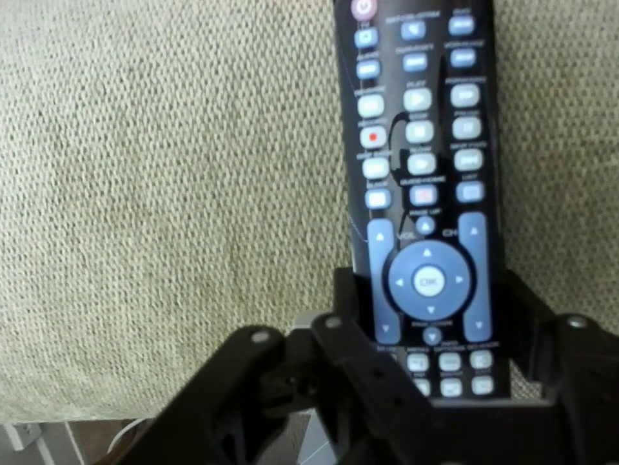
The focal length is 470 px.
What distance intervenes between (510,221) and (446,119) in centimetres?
5.2

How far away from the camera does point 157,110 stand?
195 millimetres

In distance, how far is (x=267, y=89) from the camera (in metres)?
0.182

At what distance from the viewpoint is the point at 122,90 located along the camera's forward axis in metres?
0.200

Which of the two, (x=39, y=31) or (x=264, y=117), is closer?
(x=264, y=117)

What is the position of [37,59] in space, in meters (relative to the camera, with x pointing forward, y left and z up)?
(0.215, 0.118, 0.075)

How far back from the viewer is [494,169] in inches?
5.70

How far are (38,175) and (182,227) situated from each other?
68mm

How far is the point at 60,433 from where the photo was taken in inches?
48.83

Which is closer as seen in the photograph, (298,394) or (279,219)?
(298,394)

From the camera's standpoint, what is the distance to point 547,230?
169 millimetres

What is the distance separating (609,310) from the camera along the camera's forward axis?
177mm

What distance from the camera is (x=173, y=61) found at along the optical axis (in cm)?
19.5

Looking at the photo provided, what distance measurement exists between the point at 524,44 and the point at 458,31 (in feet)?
0.137

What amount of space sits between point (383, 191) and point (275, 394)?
7.0 cm

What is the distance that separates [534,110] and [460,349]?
0.289 feet

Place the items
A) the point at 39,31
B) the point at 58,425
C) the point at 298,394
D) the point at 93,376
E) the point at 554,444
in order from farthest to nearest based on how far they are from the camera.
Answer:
1. the point at 58,425
2. the point at 93,376
3. the point at 39,31
4. the point at 298,394
5. the point at 554,444

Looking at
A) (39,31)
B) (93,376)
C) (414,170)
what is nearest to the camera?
(414,170)

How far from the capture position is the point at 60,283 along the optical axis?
0.716 feet

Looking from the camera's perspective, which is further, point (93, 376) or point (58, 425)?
point (58, 425)

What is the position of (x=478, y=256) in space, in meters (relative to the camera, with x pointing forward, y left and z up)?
(0.147, -0.053, -0.007)

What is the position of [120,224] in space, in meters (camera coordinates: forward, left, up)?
(0.204, 0.079, 0.003)

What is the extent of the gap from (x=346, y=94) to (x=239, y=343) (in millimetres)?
85
